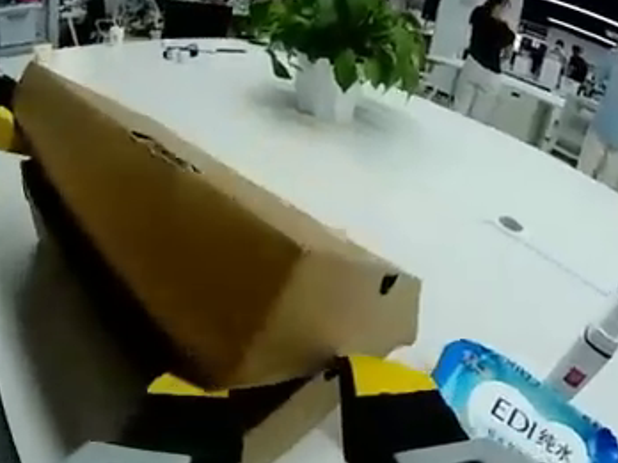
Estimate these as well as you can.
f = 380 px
(1) Estimate the distance from the camera to the surface at column 455, row 360. (in inches)
Solution: 9.2 inches
(2) What distance is the surface at column 368, row 93 from the camera at? (in inches)
Solution: 40.5 inches
(3) Which of the surface at column 320, row 458 or the surface at column 233, row 133 is the shorter distance from the camera?
Solution: The surface at column 320, row 458
(4) Estimate the camera's range to the surface at column 409, row 41. (in inches)
Solution: 24.8 inches
(5) Depth of the surface at column 325, row 62 from the viewer? (in inches)
Solution: 26.2 inches
(6) Between the surface at column 320, row 458 and the surface at column 455, row 360, what's the distance? (in inches)
Solution: 4.3 inches
(7) How far away from the viewer does the surface at column 71, row 396 sit? (in inches)
Solution: 7.6 inches
